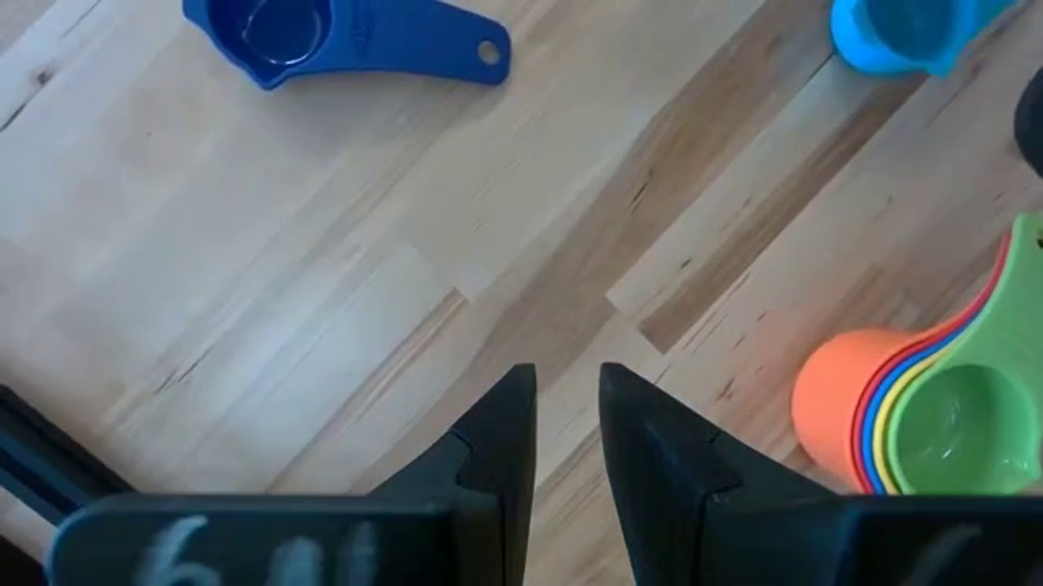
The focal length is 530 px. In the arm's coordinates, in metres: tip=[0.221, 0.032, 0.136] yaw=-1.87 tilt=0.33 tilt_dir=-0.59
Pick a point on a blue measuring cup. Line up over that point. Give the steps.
Blue measuring cup: at (287, 39)
Going straight down, the gripper lands at: (517, 326)
Gap right in the picture ~ -0.103 m
Gap up in the picture ~ 0.129 m
Picture right, in the arm's axes = (cos(yaw), sin(yaw)) = (cos(-1.87), sin(-1.87)) = (-0.295, -0.956)
Picture up, in the arm's axes = (-sin(yaw), cos(yaw)) = (0.956, -0.295)
Move = gap right * picture right + gap up * picture up = -0.103 * (-0.295, -0.956) + 0.129 * (0.956, -0.295) = (0.154, 0.060) m
Goal = tip + move = (0.221, 0.032) + (0.154, 0.060) = (0.375, 0.092) m
Distance to move = sqrt(0.154**2 + 0.060**2) = 0.165 m
Lined up before the move (within 0.02 m)? 0.165 >= 0.02, so no
